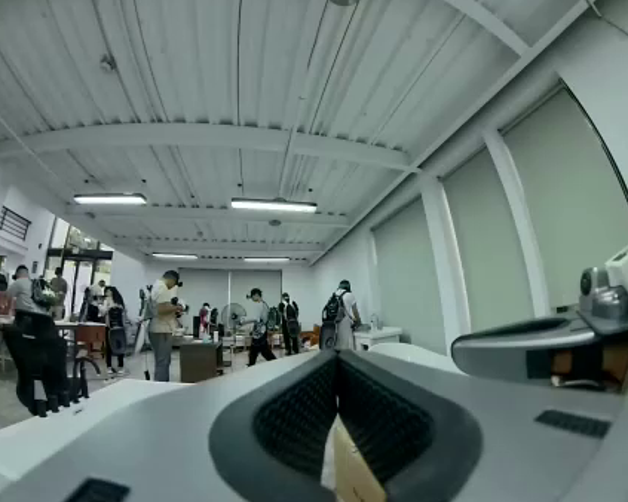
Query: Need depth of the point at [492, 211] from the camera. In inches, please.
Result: Somewhere near 71 inches.
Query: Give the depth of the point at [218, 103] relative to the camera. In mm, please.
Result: 1758 millimeters from the camera.
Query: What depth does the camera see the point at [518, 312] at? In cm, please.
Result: Maybe 151 centimeters.
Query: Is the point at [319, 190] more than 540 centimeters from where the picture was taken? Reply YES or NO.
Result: NO
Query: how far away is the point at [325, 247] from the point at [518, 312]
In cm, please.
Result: It's about 386 centimeters.
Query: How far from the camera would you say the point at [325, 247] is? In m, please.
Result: I'd say 4.99 meters.
